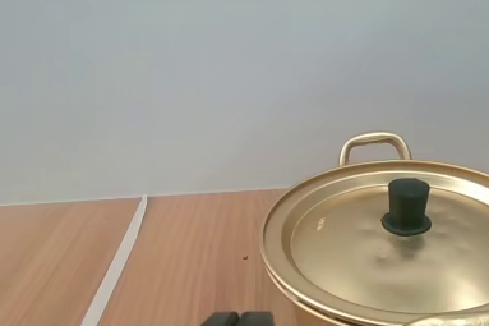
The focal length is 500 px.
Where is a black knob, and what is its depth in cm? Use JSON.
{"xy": [406, 219], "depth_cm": 27.6}
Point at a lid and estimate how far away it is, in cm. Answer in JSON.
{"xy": [383, 244], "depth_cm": 27.3}
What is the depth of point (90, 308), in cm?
35.7
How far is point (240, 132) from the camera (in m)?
0.473
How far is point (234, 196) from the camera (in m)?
0.496
